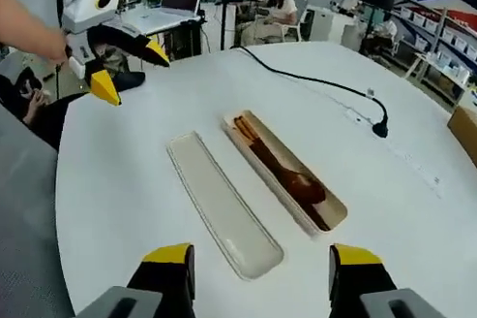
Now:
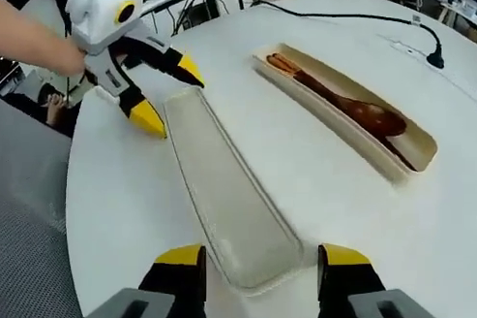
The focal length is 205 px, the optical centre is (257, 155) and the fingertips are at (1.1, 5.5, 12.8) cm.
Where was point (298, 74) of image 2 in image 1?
[255, 141]
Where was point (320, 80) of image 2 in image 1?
[271, 150]
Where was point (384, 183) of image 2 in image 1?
[304, 236]
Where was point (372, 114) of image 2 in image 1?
[302, 186]
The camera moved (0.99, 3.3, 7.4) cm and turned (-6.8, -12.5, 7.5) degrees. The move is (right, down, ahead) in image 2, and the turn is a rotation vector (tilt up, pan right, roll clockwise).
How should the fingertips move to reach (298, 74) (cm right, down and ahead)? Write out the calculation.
Same point in image 1: (255, 141)
Lens distortion: too large to triangulate
Depth ≈ 22.3 cm
Right of the camera ≈ 4.7 cm
Down from the camera ≈ -9.5 cm
Offset = (right, down, depth) - fingertips = (4.7, -9.5, 22.3) - (1.1, 5.5, 12.8) = (3.6, -15.0, 9.5) cm
Between the fingers? no
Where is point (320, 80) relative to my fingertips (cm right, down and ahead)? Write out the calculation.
Same point in image 1: (271, 150)
Lens distortion: too large to triangulate
Depth ≈ 21.2 cm
Right of the camera ≈ 7.1 cm
Down from the camera ≈ -8.4 cm
Offset = (right, down, depth) - fingertips = (7.1, -8.4, 21.2) - (1.1, 5.5, 12.8) = (6.0, -13.9, 8.4) cm
Between the fingers? no
